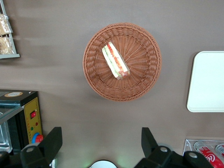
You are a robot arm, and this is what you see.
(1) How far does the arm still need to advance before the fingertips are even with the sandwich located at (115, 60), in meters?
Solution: 0.317 meters
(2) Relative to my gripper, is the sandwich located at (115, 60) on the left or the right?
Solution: Right
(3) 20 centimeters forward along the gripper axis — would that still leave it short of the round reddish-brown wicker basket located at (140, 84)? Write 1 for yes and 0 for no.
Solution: 1
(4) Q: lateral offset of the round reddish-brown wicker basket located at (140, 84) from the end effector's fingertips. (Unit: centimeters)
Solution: 12.6 centimeters right
